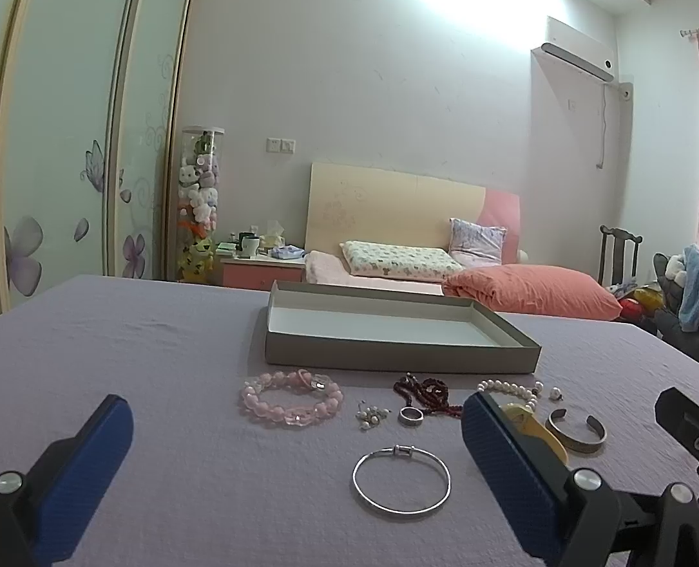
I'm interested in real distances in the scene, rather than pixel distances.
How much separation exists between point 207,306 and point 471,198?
2339mm

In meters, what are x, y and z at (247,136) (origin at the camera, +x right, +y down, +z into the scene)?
(-0.614, -0.913, 2.271)

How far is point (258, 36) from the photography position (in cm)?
211.8

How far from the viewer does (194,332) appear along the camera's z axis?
0.442 m

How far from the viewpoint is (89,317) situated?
0.428 meters

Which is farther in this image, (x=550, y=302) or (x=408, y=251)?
(x=408, y=251)

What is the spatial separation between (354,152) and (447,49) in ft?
3.391

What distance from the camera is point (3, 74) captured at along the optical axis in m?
0.547

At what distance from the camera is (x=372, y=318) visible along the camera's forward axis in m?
0.580

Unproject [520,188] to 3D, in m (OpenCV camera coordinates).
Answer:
(1.269, -0.690, 2.656)

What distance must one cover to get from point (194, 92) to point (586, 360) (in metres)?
2.462

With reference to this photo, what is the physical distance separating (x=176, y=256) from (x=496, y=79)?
2497 millimetres

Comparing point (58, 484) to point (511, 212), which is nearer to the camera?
point (58, 484)

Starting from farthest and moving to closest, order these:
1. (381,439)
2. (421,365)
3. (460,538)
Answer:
(421,365) > (381,439) > (460,538)

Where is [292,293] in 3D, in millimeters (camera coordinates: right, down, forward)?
(-84, 14, 585)

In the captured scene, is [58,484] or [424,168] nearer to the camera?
[58,484]

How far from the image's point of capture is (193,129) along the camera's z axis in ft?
6.782

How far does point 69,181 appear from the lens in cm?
107.7

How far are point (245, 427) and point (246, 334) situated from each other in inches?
7.30

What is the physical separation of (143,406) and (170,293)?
1.030 feet

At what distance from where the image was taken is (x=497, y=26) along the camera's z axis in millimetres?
2332

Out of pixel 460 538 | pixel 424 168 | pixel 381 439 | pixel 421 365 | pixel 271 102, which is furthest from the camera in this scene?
pixel 424 168

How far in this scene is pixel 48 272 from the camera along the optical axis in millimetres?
997
